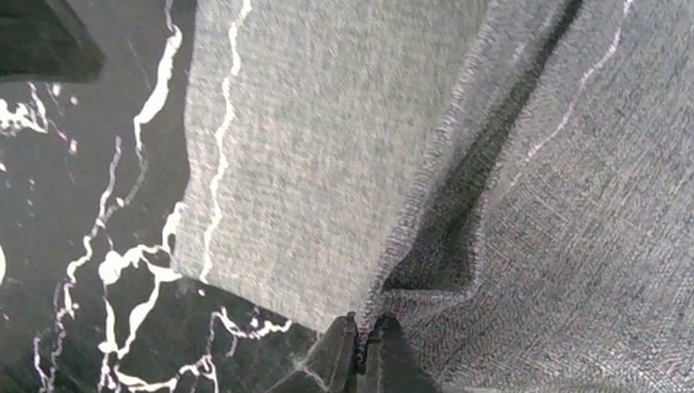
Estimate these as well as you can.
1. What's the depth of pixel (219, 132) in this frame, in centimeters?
The camera is 28.3 cm from pixel (219, 132).
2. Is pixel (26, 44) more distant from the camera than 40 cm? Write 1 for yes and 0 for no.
0
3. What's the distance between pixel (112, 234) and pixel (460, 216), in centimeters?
Roughly 20.4 cm.
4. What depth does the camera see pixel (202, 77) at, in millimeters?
Close to 282 mm.
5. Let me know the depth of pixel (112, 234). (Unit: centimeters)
That's 32.9 cm.
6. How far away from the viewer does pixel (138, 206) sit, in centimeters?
About 31.7 cm.
